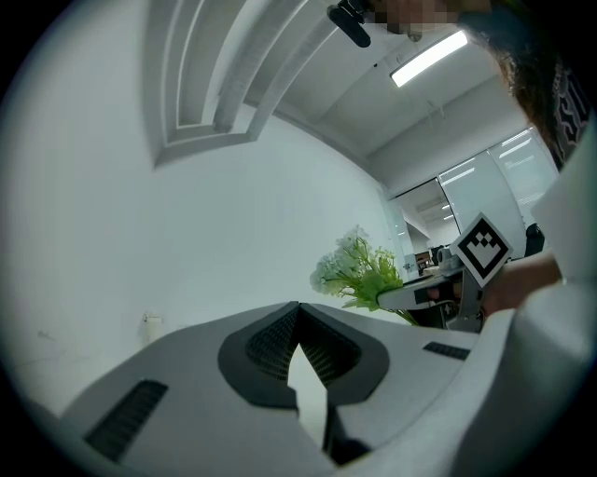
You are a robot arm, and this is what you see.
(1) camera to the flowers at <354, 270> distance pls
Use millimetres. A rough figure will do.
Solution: 226
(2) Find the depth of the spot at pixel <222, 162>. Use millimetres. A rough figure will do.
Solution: 681
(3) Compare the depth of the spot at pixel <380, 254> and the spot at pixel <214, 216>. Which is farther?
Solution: spot at pixel <214, 216>
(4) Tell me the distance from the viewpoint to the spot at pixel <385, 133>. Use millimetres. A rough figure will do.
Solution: 2226
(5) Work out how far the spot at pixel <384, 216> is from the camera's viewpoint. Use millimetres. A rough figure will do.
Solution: 1760
